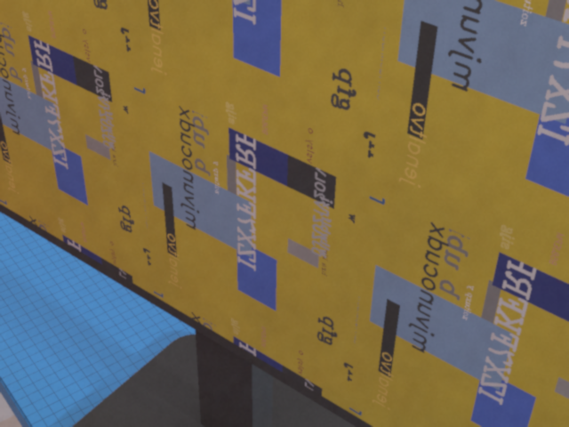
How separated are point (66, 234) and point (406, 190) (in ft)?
1.128

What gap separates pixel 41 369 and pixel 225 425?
0.189 m

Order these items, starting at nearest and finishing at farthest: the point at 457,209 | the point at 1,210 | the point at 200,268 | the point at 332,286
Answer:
the point at 457,209 → the point at 332,286 → the point at 200,268 → the point at 1,210

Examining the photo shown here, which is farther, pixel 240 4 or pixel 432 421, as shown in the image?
pixel 432 421

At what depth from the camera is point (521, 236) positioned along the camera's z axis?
1.479ft

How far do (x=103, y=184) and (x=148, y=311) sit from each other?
252 mm

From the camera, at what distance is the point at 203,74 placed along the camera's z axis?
0.536 m

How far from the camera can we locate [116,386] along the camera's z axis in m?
0.816

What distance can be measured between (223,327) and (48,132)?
188mm

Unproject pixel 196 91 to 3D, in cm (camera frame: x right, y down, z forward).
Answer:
(-5.1, -7.1, 54.7)

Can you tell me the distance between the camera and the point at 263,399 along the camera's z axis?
721mm

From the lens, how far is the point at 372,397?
591 mm

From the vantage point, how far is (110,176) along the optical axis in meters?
0.651

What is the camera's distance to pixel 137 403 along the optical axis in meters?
0.790

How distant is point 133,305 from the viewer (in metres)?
0.894

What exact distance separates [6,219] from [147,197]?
407 millimetres

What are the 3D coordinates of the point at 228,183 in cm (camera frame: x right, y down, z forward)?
(-3.5, -1.8, 57.3)

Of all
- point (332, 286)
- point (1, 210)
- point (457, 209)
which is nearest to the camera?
point (457, 209)

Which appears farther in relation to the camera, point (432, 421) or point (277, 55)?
point (432, 421)

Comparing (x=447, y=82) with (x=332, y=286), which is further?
(x=332, y=286)

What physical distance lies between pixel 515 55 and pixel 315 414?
45.4 centimetres

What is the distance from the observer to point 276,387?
0.806 m

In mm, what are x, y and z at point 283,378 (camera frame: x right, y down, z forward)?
(-1, 114, 645)
